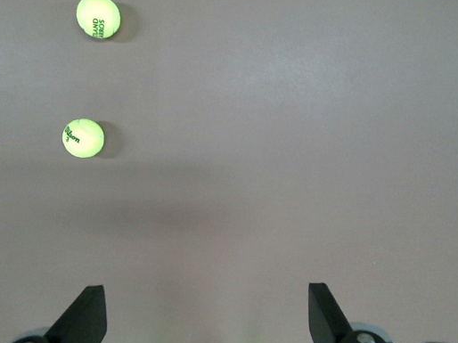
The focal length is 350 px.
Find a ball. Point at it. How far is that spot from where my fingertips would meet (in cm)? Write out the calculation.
Where the fingertips would meet: at (207, 290), depth ≈ 16.4 cm
Ball: at (98, 15), depth ≈ 54.3 cm
Ahead = object depth - fingertip depth = 54.3 - 16.4 = 37.9 cm
Right of the fingertips ≈ -19.8 cm
Down from the fingertips ≈ -29.6 cm
Straight-line distance = √(ahead² + right² + down²) = √(37.9² + (-19.8)² + (-29.6)²) = 52.0 cm
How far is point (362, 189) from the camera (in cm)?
65.1
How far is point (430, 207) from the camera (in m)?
0.656
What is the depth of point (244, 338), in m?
0.700
